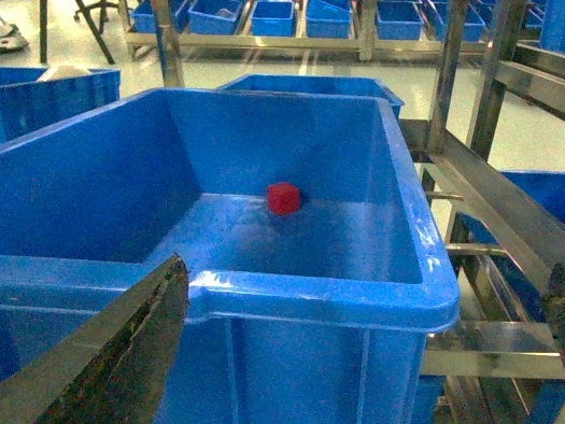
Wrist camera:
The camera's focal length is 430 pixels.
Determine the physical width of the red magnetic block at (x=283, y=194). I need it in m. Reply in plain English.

I'd estimate 0.049 m.

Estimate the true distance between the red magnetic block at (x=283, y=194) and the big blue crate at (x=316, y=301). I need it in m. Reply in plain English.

Looks like 0.446 m.

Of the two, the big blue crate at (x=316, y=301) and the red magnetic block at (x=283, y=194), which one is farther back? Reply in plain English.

The red magnetic block is the farther one.

